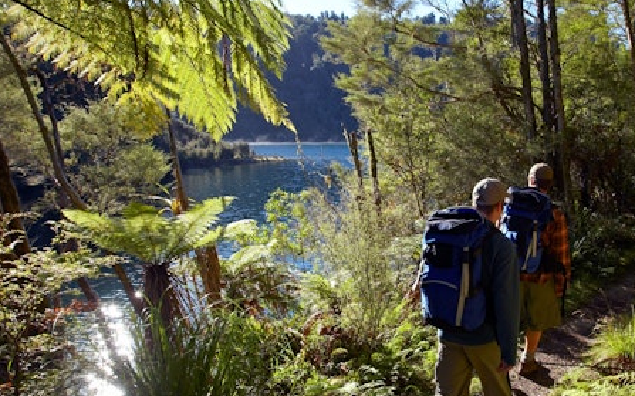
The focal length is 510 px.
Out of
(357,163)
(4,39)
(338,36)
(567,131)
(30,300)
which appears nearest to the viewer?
(30,300)

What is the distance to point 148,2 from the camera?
2925 mm

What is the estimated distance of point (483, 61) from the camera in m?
11.0

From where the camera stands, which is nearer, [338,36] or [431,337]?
[431,337]

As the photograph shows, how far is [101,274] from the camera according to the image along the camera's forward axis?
3154 mm

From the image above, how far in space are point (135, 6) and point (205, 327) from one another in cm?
249

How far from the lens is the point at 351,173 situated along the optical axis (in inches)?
400

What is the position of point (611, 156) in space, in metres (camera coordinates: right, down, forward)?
(6.40, -0.90, 10.14)

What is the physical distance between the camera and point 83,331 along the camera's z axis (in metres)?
3.16

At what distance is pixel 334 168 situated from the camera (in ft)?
28.6

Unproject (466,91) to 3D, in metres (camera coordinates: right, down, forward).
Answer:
(3.54, -2.52, 11.48)

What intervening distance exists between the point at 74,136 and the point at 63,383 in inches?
629

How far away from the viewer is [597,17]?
35.8ft

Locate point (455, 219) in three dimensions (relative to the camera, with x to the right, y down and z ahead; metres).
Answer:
(0.74, 0.11, 2.60)

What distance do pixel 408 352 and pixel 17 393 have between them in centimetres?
287

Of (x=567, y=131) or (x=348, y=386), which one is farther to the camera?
(x=567, y=131)

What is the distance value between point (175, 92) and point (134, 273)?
58.9ft

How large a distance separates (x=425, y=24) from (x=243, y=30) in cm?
1218

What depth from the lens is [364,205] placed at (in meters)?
6.02

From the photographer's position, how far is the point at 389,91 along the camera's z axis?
14.1 metres

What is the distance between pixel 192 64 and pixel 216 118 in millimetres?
488

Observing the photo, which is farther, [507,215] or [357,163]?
[357,163]

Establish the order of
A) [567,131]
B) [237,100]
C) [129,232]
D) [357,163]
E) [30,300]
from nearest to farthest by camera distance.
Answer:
[30,300] < [237,100] < [129,232] < [567,131] < [357,163]
